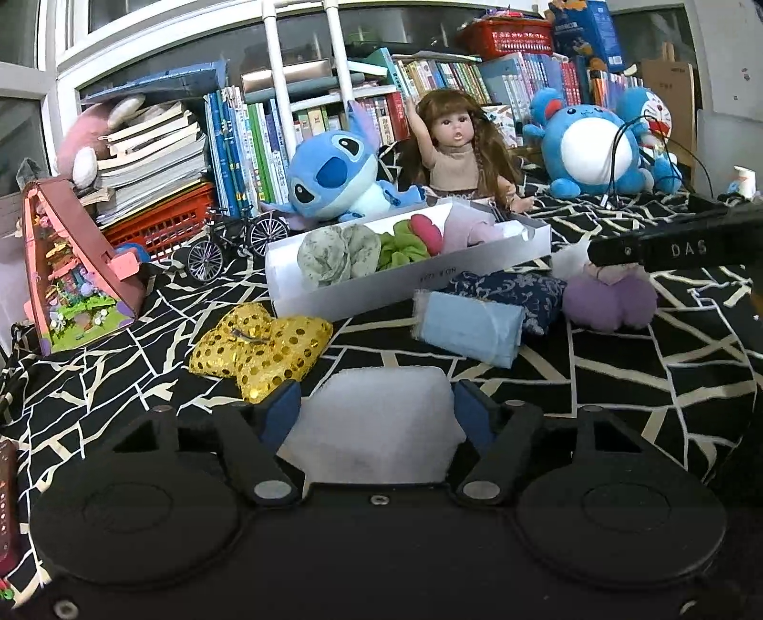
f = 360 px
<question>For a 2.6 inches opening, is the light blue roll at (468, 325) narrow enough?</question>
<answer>Yes.</answer>
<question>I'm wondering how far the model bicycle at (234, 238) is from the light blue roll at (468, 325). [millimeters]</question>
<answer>430 millimeters.</answer>
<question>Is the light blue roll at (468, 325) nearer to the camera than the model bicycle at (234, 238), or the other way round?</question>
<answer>The light blue roll.</answer>
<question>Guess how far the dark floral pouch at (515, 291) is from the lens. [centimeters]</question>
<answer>25.1 centimeters.</answer>
